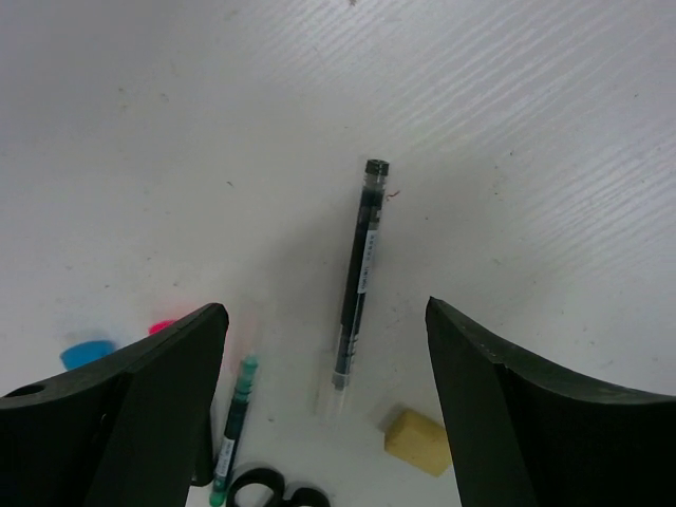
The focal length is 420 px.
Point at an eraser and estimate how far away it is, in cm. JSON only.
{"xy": [418, 442], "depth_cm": 21.3}
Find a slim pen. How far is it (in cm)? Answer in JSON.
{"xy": [359, 269], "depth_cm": 18.5}
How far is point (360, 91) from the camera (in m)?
0.165
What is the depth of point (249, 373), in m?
0.213
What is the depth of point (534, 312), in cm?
19.1
